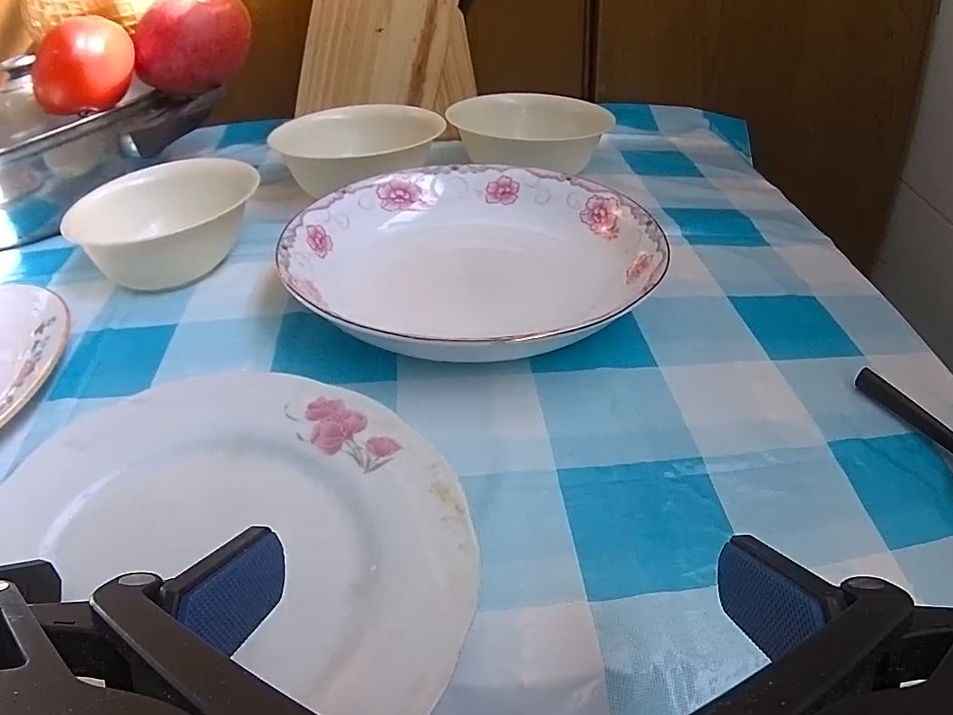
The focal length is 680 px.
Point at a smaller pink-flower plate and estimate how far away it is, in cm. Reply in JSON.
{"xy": [454, 260], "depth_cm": 34.8}
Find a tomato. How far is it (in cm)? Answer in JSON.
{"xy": [81, 72], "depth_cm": 31.8}
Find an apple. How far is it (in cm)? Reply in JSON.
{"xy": [192, 39], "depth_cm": 36.1}
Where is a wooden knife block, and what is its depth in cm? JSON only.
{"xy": [389, 31], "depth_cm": 46.3}
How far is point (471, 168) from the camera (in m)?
0.382
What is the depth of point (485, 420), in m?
0.261
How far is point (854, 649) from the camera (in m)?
0.069
